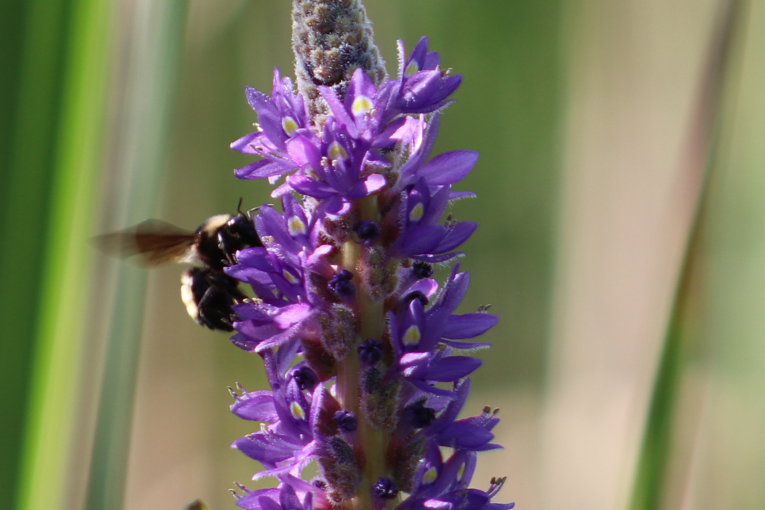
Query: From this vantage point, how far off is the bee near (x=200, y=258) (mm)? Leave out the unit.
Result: 188
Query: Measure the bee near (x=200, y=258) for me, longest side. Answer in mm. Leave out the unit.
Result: 21
